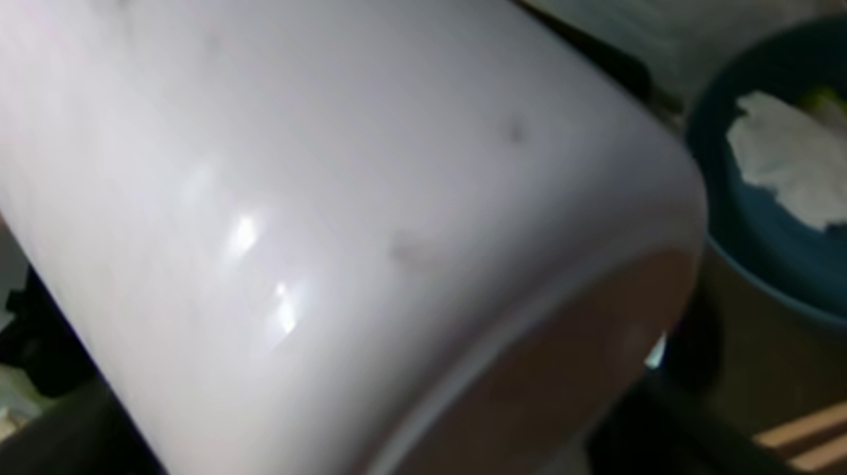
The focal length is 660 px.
(1) Along the gripper's pointing direction, would the white tissue lie beyond a 4 in advance? True or false?
Solution: true
(2) Sideways move to line up with the white tissue, please. Measure in inches.
Solution: 9.9 in to the right
